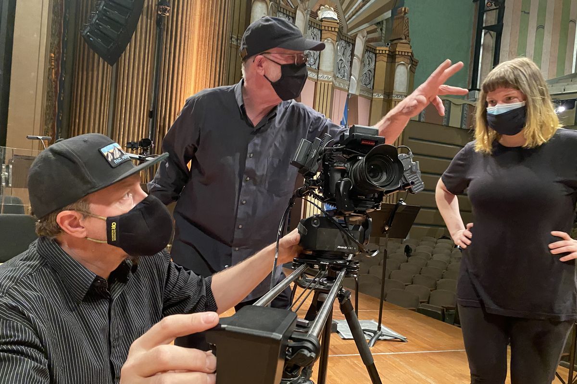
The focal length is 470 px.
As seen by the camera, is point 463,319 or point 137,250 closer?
point 137,250

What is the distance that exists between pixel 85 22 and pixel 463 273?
5784mm

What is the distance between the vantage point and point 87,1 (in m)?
5.85

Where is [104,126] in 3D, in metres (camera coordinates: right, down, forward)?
(-2.46, -0.87, 6.20)

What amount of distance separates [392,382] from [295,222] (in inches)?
198

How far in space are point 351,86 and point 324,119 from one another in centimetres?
868

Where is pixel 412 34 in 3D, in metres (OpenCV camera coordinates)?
(3.06, -3.88, 11.45)

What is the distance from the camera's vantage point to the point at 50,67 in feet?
18.2

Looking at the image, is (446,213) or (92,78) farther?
(92,78)

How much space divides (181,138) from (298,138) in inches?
16.9

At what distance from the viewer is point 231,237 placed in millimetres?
1614

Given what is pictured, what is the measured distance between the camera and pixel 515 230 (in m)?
1.55

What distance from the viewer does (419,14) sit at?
452 inches

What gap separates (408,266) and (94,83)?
474 cm

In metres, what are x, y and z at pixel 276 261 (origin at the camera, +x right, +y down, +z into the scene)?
(-0.03, 0.18, 1.20)

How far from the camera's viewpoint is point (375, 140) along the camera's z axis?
1229mm

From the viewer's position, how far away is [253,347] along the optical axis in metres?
0.43

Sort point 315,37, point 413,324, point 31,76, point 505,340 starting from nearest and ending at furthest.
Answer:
point 505,340 < point 413,324 < point 31,76 < point 315,37

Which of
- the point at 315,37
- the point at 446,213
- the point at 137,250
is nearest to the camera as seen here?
the point at 137,250

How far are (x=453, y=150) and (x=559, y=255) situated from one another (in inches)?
424

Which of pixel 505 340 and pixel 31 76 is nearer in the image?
pixel 505 340

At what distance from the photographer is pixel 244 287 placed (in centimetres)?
129

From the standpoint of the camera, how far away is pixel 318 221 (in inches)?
44.9
